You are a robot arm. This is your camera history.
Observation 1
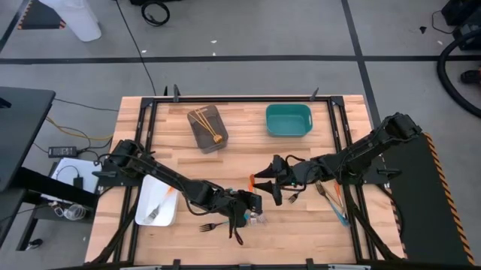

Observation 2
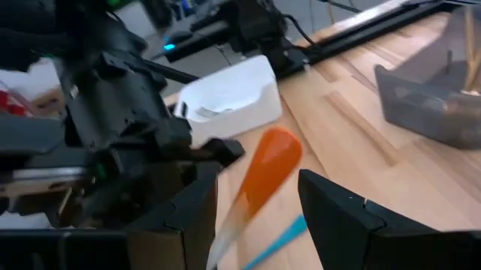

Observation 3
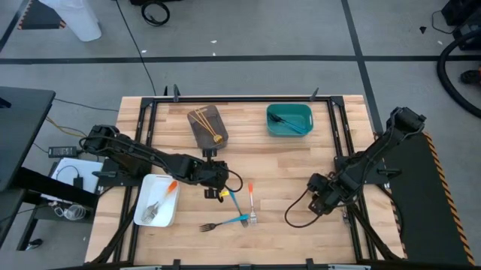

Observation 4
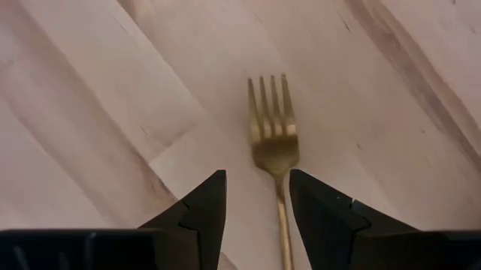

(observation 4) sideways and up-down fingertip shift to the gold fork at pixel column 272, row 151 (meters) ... right 0.007 and up 0.004
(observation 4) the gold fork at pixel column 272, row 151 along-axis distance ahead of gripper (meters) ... 0.019
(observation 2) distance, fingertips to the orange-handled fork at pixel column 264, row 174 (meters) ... 0.003
